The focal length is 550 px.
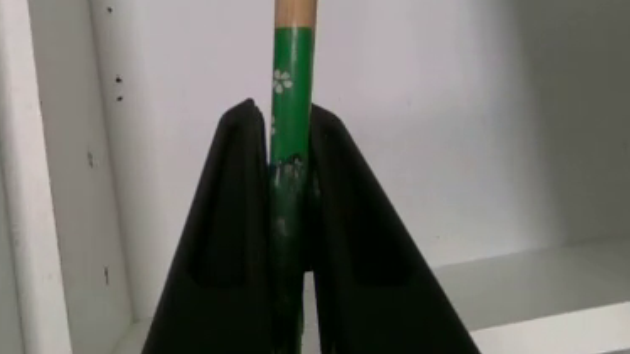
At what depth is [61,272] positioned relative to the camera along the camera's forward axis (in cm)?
21.1

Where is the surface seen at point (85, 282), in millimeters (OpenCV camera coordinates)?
(-107, 49, 244)

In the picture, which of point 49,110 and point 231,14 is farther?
point 231,14

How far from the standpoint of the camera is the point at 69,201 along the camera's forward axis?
0.236 m

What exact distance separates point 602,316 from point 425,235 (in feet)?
0.446

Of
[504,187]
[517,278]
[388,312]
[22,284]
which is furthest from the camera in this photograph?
[504,187]

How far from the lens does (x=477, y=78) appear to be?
37.9cm

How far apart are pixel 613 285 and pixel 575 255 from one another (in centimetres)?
7.8

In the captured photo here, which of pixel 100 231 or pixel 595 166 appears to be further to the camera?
pixel 595 166

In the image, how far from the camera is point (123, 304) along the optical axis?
0.320 meters

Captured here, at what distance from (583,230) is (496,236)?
5.8 cm

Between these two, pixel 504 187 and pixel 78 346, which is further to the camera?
pixel 504 187

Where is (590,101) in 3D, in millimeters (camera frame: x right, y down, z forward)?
(179, -50, 387)

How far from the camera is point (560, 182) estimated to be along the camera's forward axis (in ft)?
1.258

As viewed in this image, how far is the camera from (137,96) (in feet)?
1.145

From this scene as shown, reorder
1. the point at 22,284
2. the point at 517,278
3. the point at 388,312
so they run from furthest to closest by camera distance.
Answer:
the point at 517,278
the point at 22,284
the point at 388,312

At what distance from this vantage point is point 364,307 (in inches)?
3.22

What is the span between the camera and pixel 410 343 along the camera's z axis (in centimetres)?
7.9

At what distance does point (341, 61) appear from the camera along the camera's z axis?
1.203 feet

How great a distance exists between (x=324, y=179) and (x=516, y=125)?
30.8 cm

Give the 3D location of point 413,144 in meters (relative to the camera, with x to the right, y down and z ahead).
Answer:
(0.062, -0.022, 0.371)

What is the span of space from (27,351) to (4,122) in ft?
0.298
